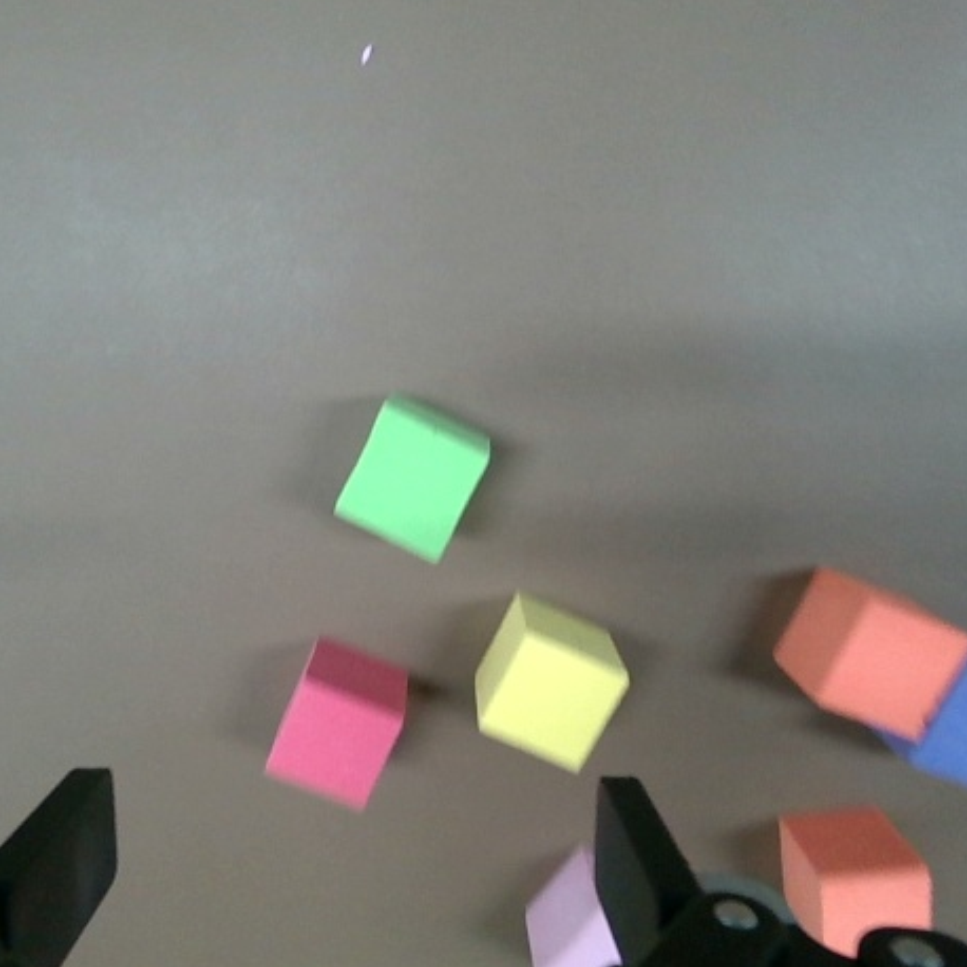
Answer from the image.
Q1. Which sideways nudge to the yellow block near (554, 680) is the risky one with the orange block near (854, 879) nearby, right or left from the camera's view?
A) right
B) left
A1. A

Q2. Suppose the green block near (416, 473) was accidentally set down in the orange block near (854, 879)'s spot. To return it, should it go left or right in this view?
A) right
B) left
A2. B

